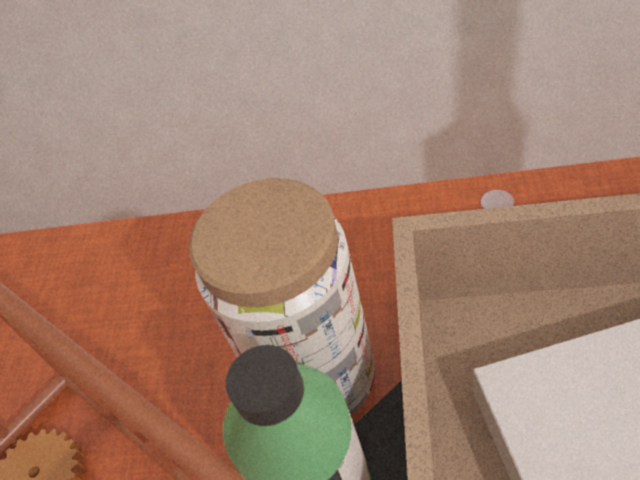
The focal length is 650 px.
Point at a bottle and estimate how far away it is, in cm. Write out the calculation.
Pixel: (288, 421)
Edge pixels: (226, 412), (348, 412)
Size in the image = 348 − 226 = 122 px
Real size ≈ 5.4 cm
Depth = focal length × real size / size in the image = 650 × 5.4 / 122 = 28.8 cm
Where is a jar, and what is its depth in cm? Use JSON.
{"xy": [284, 280], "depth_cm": 28.0}
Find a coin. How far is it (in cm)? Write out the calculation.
Pixel: (496, 199)
Edge pixels: (481, 200), (512, 197)
Size in the image = √((512 − 481)² + (200 − 197)²) = 31 px
Real size ≈ 2.2 cm
Depth = focal length × real size / size in the image = 650 × 2.2 / 31 = 46.1 cm
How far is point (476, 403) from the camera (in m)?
0.377
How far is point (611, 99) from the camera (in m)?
0.752
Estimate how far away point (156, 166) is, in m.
0.840
